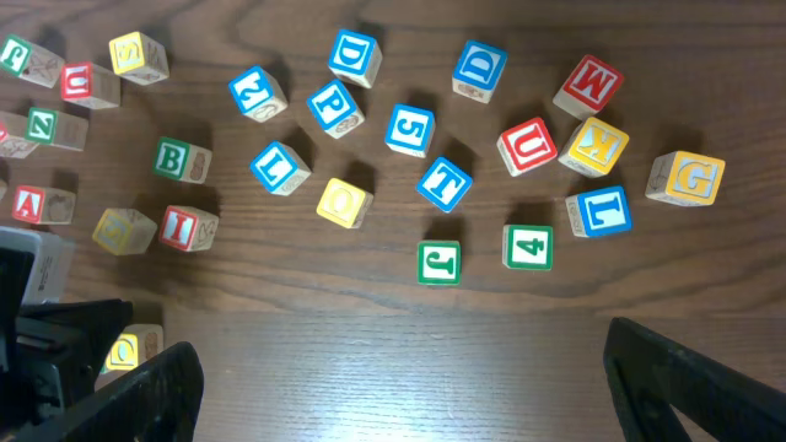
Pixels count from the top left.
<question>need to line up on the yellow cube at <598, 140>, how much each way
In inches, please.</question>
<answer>5.6 in to the right, then 0.3 in up</answer>
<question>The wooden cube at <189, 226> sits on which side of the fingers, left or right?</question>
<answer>left</answer>
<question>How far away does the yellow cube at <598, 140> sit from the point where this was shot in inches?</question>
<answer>10.6 in</answer>
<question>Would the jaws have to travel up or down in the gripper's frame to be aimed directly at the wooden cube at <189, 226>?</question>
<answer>down</answer>
